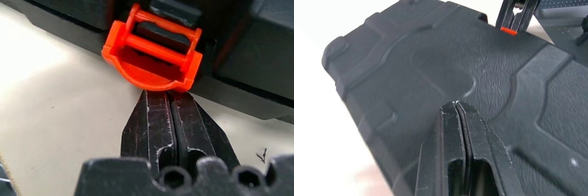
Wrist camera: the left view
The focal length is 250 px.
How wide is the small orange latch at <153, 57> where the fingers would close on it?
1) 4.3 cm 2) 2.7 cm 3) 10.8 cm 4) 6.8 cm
2) 2.7 cm
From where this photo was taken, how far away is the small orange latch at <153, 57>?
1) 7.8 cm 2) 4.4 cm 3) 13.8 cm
1) 7.8 cm
